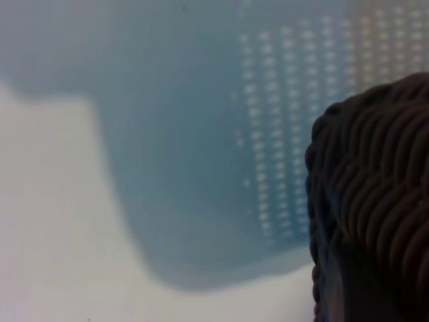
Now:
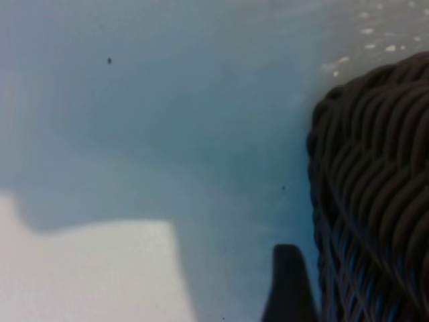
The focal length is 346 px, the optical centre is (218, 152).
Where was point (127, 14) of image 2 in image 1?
out of view
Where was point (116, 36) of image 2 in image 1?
out of view
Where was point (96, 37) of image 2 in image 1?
out of view
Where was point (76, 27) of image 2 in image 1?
out of view
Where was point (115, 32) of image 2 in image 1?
out of view
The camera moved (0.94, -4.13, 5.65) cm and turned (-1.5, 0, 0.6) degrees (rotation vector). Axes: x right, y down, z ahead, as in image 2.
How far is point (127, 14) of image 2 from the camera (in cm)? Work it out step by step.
In image 1: out of view, so can't triangulate
Depth ≈ 8.6 cm
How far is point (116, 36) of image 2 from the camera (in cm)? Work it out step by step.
In image 1: out of view, so can't triangulate
Depth ≈ 8.7 cm
